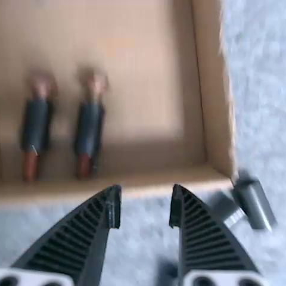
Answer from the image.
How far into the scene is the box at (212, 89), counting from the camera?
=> It's 16.5 cm away.
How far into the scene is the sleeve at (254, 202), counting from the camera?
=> It's 18.2 cm away.
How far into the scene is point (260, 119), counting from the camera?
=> It's 19.5 cm away.
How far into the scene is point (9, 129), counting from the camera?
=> It's 19.2 cm away.
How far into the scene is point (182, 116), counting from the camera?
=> It's 19.3 cm away.
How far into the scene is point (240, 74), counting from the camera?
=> It's 19.4 cm away.
